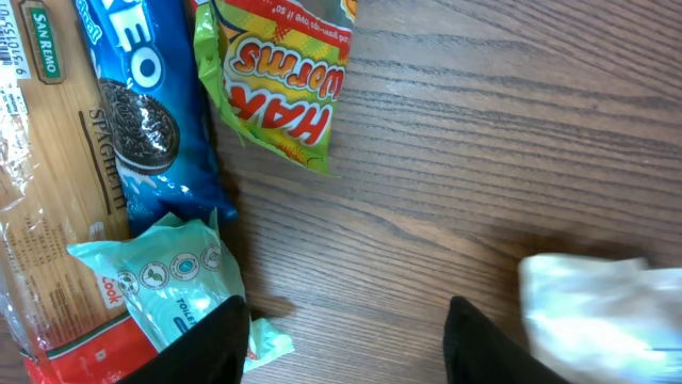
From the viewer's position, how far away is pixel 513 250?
0.240 metres

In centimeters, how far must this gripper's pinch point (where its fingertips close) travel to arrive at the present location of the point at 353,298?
15.4

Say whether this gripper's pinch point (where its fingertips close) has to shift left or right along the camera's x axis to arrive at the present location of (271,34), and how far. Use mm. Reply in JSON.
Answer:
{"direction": "left", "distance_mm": 26}

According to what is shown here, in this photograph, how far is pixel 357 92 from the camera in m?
0.200

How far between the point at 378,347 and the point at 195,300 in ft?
0.471

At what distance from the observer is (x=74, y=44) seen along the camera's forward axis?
16.0 centimetres

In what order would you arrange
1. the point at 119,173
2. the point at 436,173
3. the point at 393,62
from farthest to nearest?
the point at 436,173
the point at 393,62
the point at 119,173

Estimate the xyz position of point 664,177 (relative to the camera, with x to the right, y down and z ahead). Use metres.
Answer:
(0.216, -0.010, 0.230)

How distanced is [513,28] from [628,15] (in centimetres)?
6.8

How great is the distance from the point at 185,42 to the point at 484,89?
16.5cm

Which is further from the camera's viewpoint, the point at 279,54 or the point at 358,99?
the point at 358,99

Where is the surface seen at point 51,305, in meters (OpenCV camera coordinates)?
(-0.146, 0.057, 0.172)

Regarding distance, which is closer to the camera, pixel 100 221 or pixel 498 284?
pixel 100 221

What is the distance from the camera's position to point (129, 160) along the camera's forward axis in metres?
0.168

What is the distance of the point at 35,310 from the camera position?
16.9cm

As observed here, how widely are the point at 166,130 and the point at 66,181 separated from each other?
0.057 m

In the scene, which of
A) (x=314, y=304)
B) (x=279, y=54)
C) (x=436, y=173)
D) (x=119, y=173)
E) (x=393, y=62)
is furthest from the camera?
(x=314, y=304)

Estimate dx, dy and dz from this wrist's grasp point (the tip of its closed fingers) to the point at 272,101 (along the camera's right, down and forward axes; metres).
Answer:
(-0.031, -0.074, 0.060)

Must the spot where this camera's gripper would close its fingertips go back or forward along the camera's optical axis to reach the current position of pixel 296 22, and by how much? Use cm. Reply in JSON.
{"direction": "forward", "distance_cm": 4.1}

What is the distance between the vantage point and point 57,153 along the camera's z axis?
0.164 metres

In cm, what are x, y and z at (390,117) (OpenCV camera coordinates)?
(2.8, -4.4, 20.6)

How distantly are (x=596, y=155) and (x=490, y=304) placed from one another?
0.407 ft

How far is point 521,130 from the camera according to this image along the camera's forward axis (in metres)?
0.214

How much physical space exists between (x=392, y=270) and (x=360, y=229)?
0.127 feet

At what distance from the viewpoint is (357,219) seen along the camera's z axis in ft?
0.738

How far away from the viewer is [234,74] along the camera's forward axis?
13.5 cm

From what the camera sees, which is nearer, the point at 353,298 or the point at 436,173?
the point at 436,173
